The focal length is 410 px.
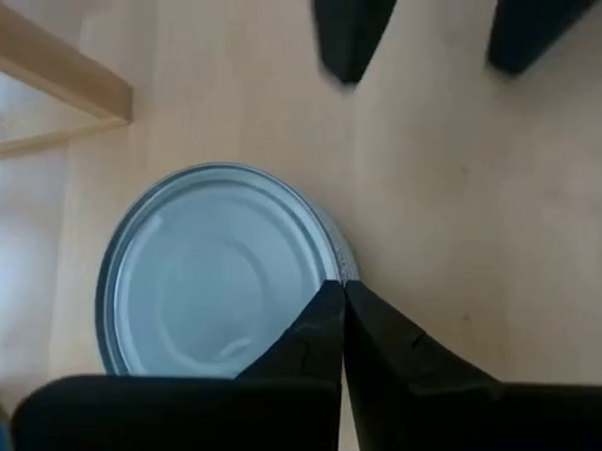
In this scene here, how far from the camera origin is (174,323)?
12.6 centimetres

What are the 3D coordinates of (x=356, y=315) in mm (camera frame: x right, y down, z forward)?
(12, 19, 84)

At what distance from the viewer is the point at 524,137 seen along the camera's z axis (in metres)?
0.121

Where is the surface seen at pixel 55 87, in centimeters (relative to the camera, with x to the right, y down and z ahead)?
(-9.1, -5.2, 15.1)

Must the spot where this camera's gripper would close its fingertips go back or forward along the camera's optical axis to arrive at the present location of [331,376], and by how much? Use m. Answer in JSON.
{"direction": "back", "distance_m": 0.050}

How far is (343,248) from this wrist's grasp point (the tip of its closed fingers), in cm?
1.8

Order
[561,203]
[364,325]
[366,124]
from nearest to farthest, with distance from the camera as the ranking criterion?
[364,325] < [561,203] < [366,124]

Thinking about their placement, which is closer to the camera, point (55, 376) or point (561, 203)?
point (561, 203)

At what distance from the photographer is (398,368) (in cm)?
6.2

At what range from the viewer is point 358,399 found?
85mm

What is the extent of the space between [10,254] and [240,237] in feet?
0.442

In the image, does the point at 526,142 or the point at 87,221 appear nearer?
the point at 526,142

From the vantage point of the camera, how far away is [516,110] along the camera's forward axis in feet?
0.401

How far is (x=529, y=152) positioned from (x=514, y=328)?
52 millimetres

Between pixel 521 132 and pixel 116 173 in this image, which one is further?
pixel 116 173

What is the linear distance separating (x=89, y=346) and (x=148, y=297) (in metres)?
0.061

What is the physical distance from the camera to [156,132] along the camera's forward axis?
169 mm

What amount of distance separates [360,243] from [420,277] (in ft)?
0.072

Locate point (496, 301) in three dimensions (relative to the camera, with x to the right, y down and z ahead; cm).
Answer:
(5.7, 2.2, 11.8)

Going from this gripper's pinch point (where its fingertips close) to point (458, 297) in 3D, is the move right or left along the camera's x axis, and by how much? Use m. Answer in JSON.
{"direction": "right", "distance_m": 0.036}

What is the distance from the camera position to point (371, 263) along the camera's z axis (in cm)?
13.2

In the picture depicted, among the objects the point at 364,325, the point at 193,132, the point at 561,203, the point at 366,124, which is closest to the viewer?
the point at 364,325

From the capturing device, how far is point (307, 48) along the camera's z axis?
0.149 meters

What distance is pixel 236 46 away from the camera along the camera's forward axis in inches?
6.31

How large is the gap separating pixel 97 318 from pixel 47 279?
70 mm

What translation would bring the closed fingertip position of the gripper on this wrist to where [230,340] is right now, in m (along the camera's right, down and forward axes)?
(-0.032, 0.014, 0.011)

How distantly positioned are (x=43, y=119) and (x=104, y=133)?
0.039m
